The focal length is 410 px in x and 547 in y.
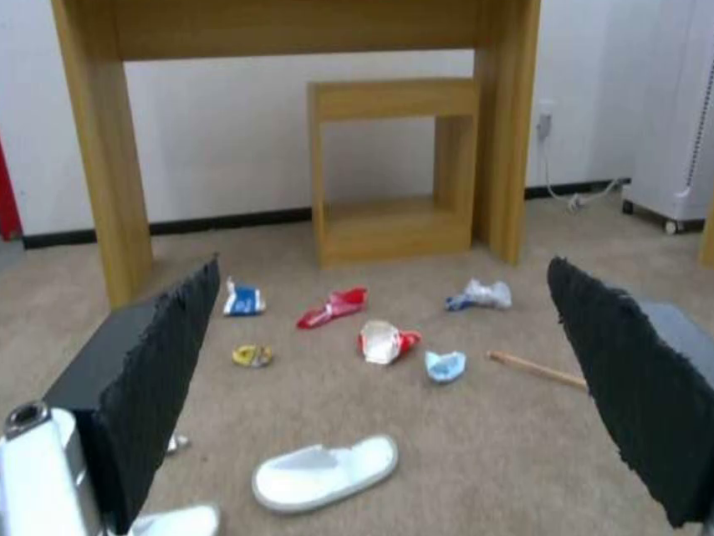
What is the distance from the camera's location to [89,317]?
3.989 ft

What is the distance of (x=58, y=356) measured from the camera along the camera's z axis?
1.048 metres

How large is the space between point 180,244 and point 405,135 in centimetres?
107.4

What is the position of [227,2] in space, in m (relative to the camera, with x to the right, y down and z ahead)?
(-0.439, -0.677, 1.357)

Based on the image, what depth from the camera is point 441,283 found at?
1.338 metres

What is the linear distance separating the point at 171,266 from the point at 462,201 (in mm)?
1132

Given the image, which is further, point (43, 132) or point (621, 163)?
point (621, 163)

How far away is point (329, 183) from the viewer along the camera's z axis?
74.15 inches

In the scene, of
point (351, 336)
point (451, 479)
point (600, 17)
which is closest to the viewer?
point (451, 479)

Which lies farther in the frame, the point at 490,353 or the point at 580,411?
the point at 490,353

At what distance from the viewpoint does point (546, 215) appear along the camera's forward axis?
1.888 metres

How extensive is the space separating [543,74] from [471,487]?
1747mm

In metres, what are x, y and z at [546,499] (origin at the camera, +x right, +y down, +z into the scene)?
(0.324, 0.298, 0.678)

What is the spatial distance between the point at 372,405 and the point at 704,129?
1.560 meters

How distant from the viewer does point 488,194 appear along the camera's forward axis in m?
1.534

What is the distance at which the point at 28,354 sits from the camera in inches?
41.67

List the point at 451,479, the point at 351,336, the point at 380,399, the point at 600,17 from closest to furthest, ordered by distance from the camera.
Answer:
1. the point at 451,479
2. the point at 380,399
3. the point at 351,336
4. the point at 600,17

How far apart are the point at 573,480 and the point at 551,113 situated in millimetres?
1662

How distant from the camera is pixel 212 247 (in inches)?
65.37

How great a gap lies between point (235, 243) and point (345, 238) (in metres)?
0.522

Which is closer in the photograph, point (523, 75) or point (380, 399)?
point (380, 399)

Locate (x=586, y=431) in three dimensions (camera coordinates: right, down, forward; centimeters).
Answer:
(45.9, 24.6, 79.5)

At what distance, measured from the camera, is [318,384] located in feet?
3.071
